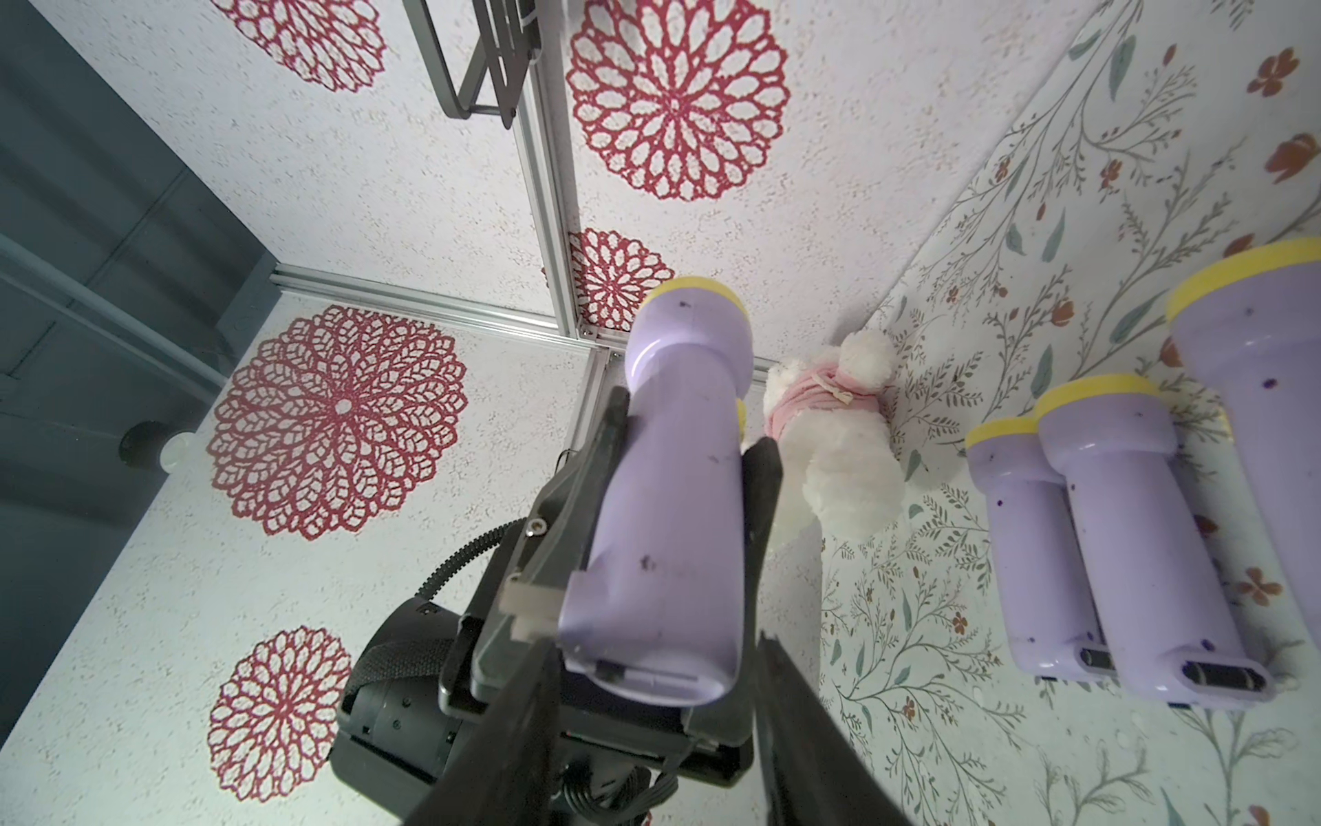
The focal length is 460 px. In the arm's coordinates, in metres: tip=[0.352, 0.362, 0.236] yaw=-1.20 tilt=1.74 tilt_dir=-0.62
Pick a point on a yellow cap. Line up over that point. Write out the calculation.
Yellow cap: pixel (1121, 383)
Where the gripper would land: (657, 668)
Offset right in the picture ≈ 0.148 m
Offset up in the picture ≈ 0.063 m
Picture right, in the arm's axes = (cos(yaw), sin(yaw)) = (cos(-1.20), sin(-1.20)) = (0.362, -0.932)
Picture up, in the arm's axes = (-sin(yaw), cos(yaw)) = (0.932, 0.362)
Move = offset right × picture right + offset up × picture up = 0.148 × (0.362, -0.932) + 0.063 × (0.932, 0.362) = (0.112, -0.115) m
New position = tip + move = (0.352, 0.362) + (0.112, -0.115) = (0.464, 0.247) m
Distance to move = √(0.112² + (-0.115)²) = 0.161 m
Lined up already (within 0.02 m)? 0.161 ≥ 0.02, so no
